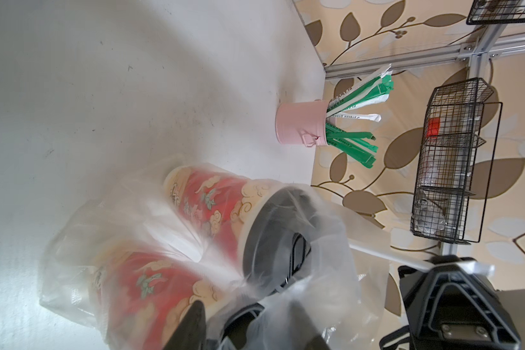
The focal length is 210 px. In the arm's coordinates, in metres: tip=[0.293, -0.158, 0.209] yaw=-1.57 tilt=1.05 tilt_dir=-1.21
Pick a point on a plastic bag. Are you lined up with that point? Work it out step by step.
Plastic bag: pixel (68, 265)
Going straight down, the gripper lands at: (70, 232)
Gap right in the image ~ -0.004 m
Gap up in the image ~ -0.028 m
Image right, in the arm's axes = (cos(yaw), sin(yaw)) = (cos(-1.57), sin(-1.57)) = (0.001, -1.000)
Image up, in the arm's axes = (-sin(yaw), cos(yaw)) = (1.000, 0.001)
Move = gap right * image right + gap up * image up = -0.004 * (0.001, -1.000) + (-0.028) * (1.000, 0.001) = (-0.028, 0.004) m
New position = tip + move = (0.293, -0.158) + (-0.028, 0.004) = (0.265, -0.154) m
Length of the move = sqrt((-0.028)**2 + 0.004**2) = 0.028 m
Lined up (within 0.02 m)? 0.028 >= 0.02, so no
